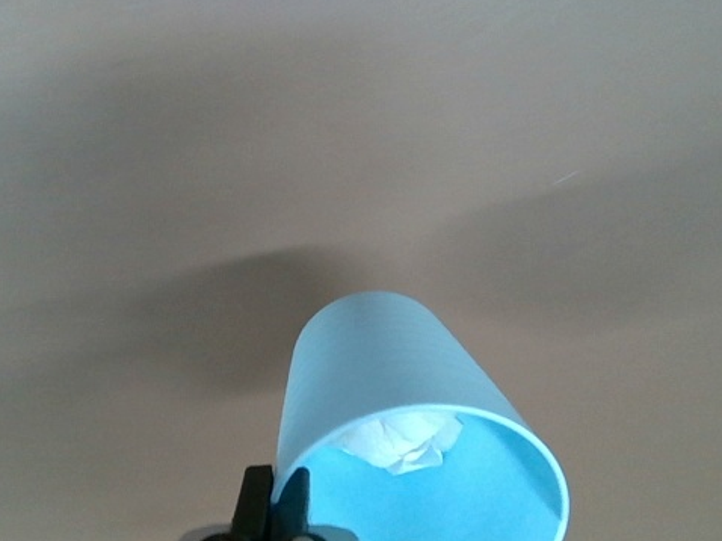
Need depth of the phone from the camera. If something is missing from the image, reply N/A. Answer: N/A
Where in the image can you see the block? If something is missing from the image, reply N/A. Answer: N/A
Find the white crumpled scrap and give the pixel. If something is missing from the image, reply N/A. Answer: (404,443)
